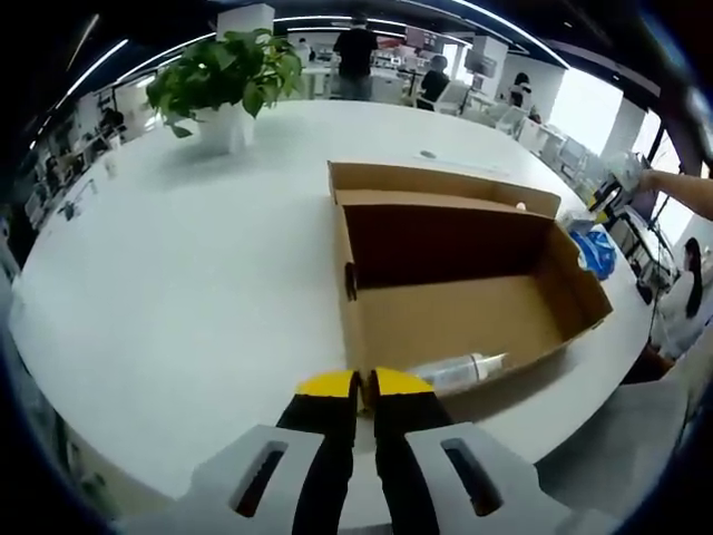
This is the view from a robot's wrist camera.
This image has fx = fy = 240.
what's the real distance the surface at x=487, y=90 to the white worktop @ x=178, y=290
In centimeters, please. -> 440.2 cm
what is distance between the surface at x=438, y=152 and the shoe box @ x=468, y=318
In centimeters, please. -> 46.0 cm
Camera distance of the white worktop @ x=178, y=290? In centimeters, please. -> 21.0 cm
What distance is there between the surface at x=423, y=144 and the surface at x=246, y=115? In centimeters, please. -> 44.6 cm
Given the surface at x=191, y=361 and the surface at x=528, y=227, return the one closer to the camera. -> The surface at x=191, y=361
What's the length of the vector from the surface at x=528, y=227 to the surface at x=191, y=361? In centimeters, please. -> 40.8 cm
